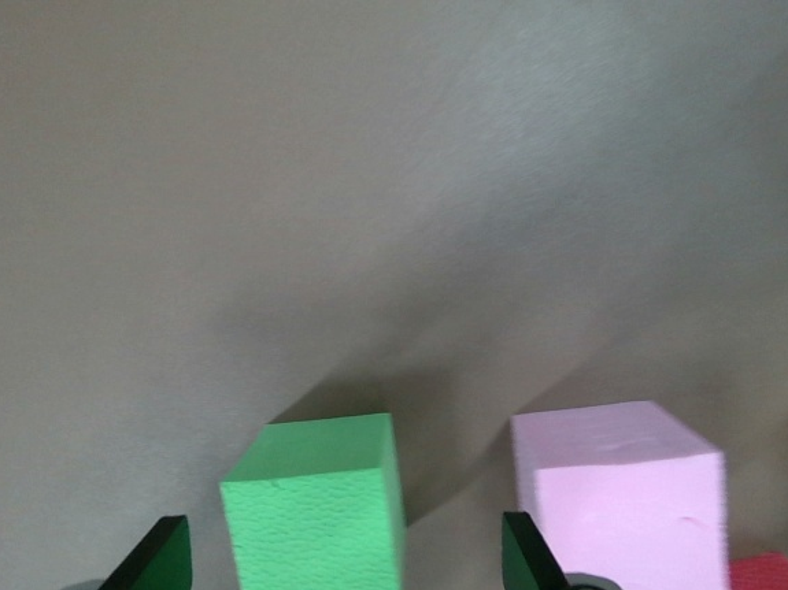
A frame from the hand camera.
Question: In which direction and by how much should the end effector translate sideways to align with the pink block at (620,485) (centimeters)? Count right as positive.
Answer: 9.5

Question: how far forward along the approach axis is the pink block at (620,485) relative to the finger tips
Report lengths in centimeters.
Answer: 2.2

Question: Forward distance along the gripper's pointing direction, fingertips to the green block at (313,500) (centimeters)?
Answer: 2.9

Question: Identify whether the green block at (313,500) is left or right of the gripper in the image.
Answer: left

